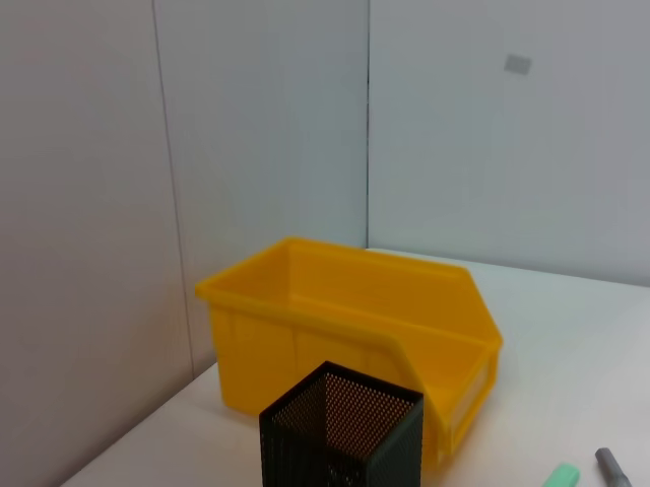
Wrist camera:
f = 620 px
**Question:** Can you measure the surface at <430, 101> to the surface at <371, 134>?
**Answer:** 3.7 inches.

**Question:** Which one is closer to the lens, the surface at <371, 134> or the surface at <125, 256>, in this image?
**Answer:** The surface at <125, 256>.

**Question:** Quick one: depth of the surface at <430, 101>?
**Answer:** 31.9 inches.

**Question:** what is distance of the surface at <125, 53> to the camera
**Answer:** 18.3 inches.

**Question:** Tell me if the surface at <181, 411> is farther away than the surface at <80, 132>. Reply YES or NO.
**Answer:** YES.

**Question:** Distance from the surface at <269, 445> to the surface at <125, 256>?
**Answer:** 8.8 inches.

**Question:** Estimate the distance that separates the surface at <125, 53> and the surface at <80, 132>.
**Answer:** 2.8 inches.

